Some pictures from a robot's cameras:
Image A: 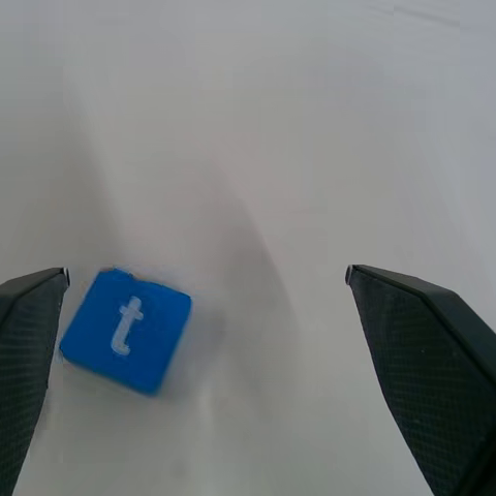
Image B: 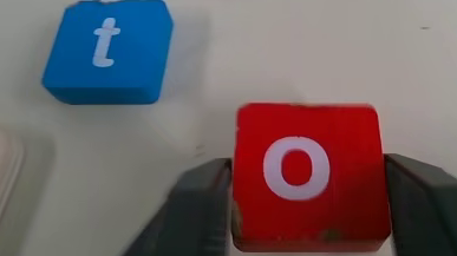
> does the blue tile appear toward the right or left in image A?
left
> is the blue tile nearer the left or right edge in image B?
left
